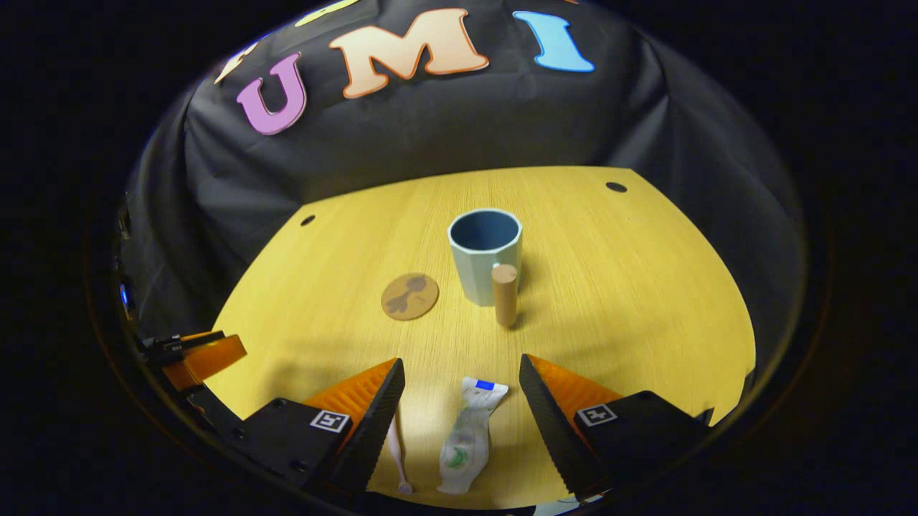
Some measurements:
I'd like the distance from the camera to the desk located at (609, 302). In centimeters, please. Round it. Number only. 24
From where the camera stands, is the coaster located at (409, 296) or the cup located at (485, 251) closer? cup
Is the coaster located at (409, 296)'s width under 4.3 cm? no
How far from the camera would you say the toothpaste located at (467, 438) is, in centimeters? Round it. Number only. 15
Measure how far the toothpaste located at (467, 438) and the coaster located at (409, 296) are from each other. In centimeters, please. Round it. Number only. 21
